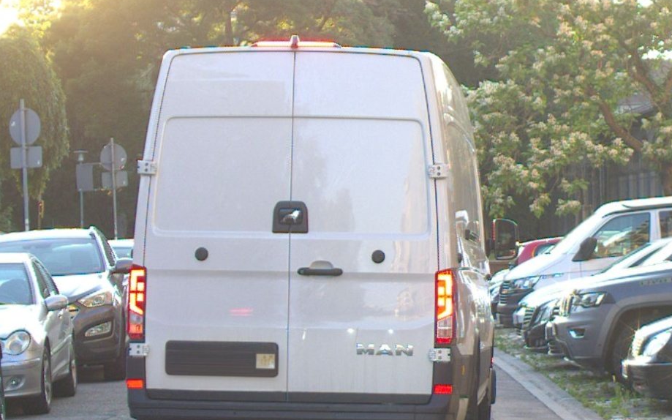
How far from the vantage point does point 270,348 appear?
46.6ft

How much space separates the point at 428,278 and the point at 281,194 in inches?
37.8

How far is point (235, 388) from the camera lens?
1425 cm

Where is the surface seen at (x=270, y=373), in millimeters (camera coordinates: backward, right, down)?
(-14161, -373, 918)

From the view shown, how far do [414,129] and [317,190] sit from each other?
0.65 metres

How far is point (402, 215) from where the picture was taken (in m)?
14.2

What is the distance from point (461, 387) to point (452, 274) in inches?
25.2

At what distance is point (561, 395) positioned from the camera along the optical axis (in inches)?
969

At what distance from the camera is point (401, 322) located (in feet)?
46.2

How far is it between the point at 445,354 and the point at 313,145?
1397mm

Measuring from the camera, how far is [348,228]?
14194 mm

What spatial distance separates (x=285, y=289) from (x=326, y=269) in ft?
0.89

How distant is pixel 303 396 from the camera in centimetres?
1417

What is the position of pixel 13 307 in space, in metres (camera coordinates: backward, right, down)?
(-19.87, -2.55, 0.77)

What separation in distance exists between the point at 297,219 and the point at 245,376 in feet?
3.05

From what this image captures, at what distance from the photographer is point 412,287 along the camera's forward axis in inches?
557

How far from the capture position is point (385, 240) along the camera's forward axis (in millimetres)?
14194

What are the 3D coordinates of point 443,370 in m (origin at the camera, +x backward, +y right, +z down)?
(-14.13, 0.61, 0.90)
